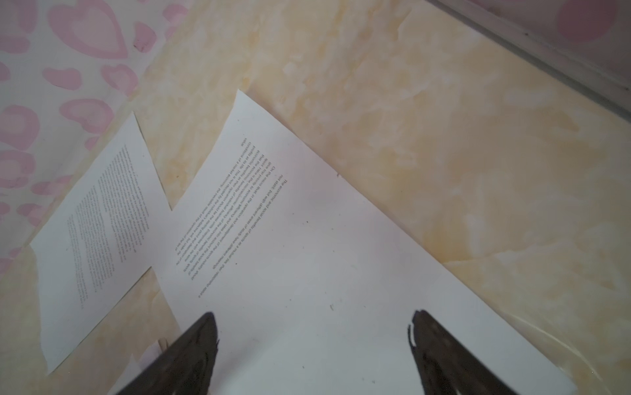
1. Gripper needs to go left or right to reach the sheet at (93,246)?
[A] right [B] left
[B]
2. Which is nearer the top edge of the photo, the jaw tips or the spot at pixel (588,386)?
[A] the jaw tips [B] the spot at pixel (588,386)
[A]
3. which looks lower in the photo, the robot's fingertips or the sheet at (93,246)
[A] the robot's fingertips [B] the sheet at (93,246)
[A]
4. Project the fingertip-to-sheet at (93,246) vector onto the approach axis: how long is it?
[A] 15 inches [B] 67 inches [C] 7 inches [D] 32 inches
[C]
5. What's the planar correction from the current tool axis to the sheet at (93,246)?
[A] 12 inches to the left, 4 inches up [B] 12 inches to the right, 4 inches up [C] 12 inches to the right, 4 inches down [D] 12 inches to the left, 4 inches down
[D]
